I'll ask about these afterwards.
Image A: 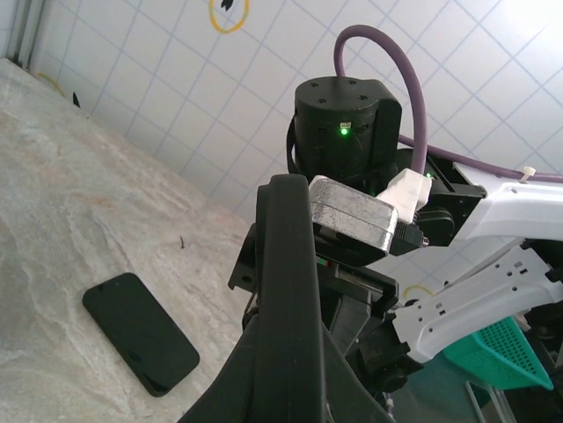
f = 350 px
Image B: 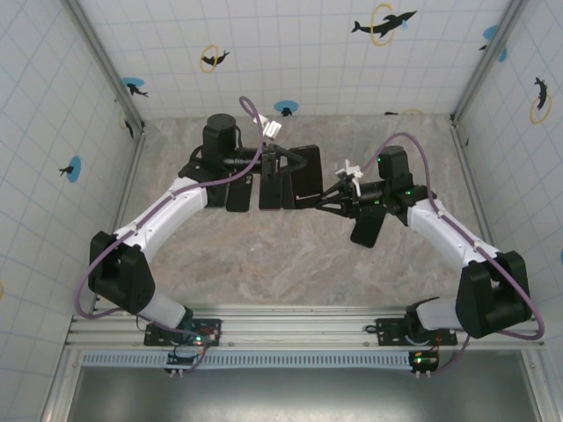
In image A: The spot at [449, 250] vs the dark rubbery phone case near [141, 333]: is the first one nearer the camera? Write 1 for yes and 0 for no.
0
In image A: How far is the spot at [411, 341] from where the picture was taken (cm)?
44.6
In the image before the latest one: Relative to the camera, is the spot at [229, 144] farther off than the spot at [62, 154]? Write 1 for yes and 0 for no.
1
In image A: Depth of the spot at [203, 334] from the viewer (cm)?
46.3
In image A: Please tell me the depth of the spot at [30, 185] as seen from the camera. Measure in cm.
46.0
